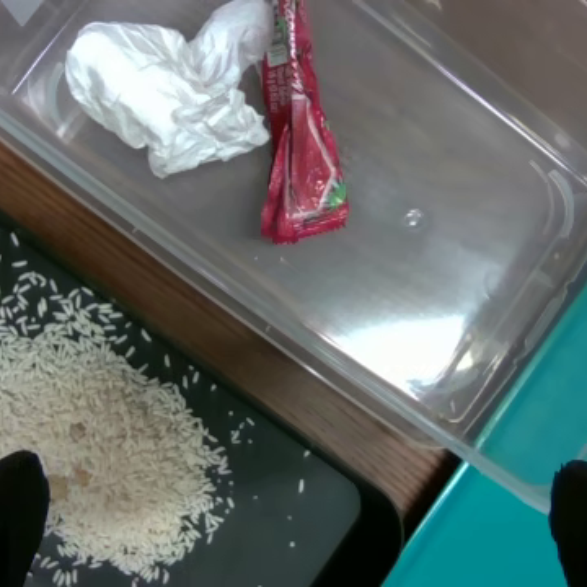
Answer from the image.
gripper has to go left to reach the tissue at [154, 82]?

Yes.

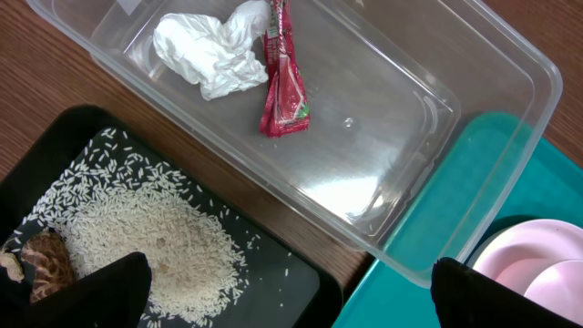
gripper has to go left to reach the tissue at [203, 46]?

Yes.

